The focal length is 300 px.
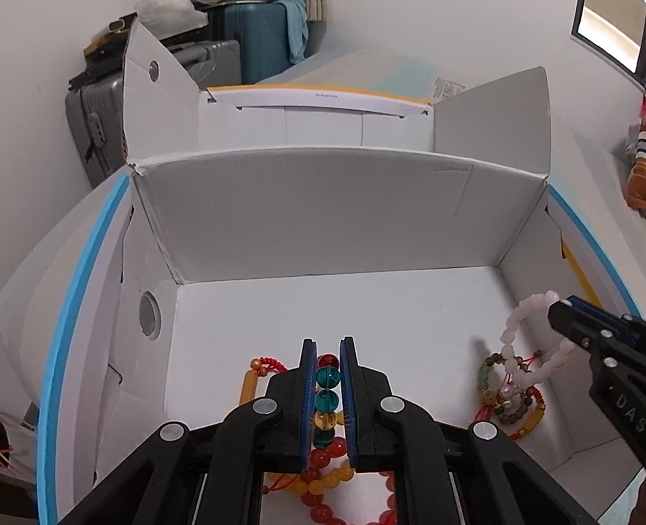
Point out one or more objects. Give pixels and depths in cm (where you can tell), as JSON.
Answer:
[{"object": "window", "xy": [620, 18]}, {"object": "open white cardboard box", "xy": [329, 212], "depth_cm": 21.1}, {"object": "brown bead bracelet", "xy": [514, 402]}]

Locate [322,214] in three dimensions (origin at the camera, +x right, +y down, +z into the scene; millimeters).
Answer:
(0, -34, 211)

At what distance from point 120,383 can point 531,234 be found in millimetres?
338

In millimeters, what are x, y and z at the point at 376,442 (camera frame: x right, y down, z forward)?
(13, 44, 63)

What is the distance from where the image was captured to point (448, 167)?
0.194m

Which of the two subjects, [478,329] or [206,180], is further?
[478,329]

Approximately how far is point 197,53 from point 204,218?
2.086 ft

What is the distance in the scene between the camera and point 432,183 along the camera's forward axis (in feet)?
0.664

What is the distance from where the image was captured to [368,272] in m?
0.266

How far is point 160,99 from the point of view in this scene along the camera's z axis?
0.196 metres

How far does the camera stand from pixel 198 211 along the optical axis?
190 millimetres

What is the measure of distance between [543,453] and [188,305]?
1.064 ft

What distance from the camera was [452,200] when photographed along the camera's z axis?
21.6 centimetres

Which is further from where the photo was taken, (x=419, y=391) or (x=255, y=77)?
(x=255, y=77)

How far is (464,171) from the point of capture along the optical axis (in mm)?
197

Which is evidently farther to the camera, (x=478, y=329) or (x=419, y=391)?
(x=478, y=329)

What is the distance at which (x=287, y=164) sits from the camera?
0.585ft

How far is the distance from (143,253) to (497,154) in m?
0.346
